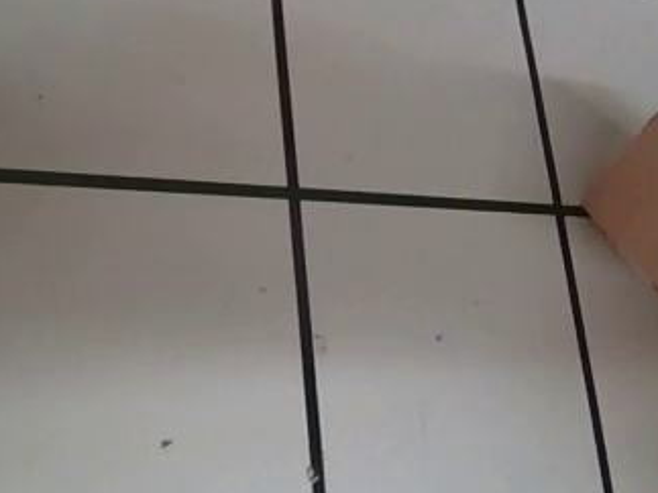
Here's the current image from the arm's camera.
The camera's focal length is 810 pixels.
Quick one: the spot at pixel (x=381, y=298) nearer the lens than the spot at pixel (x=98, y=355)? No.
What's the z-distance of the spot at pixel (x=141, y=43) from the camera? 22.7 cm.
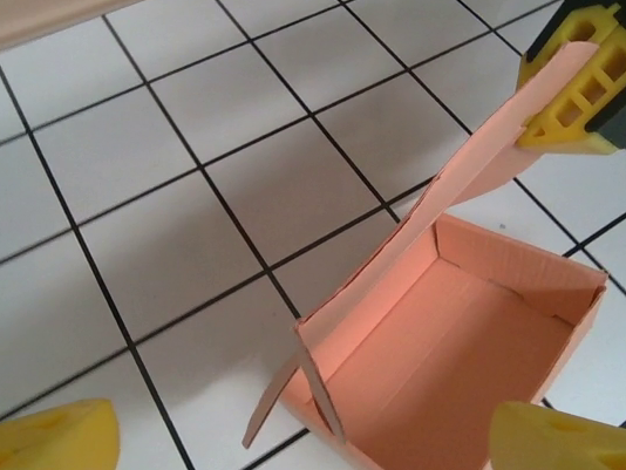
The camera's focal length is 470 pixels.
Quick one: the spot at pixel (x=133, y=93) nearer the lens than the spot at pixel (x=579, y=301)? No.
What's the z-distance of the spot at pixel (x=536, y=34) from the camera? 44.0 cm.
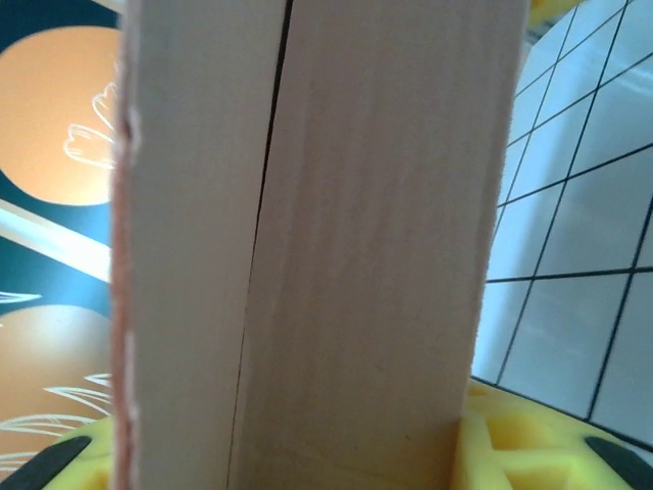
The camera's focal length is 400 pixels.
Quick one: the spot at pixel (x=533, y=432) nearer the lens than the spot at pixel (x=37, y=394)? Yes.
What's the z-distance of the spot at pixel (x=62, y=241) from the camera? 49.7 cm.
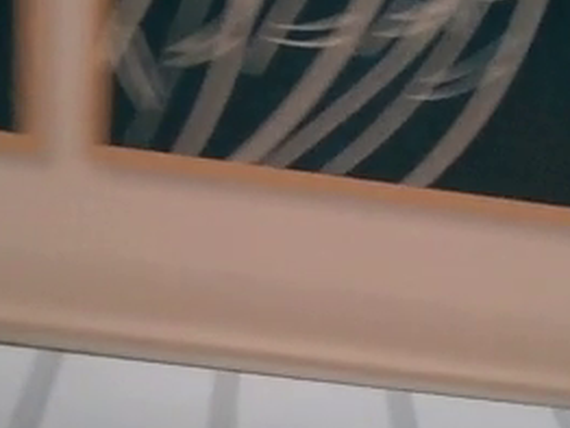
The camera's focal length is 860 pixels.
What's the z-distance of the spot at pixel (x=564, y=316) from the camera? 52.0 cm.
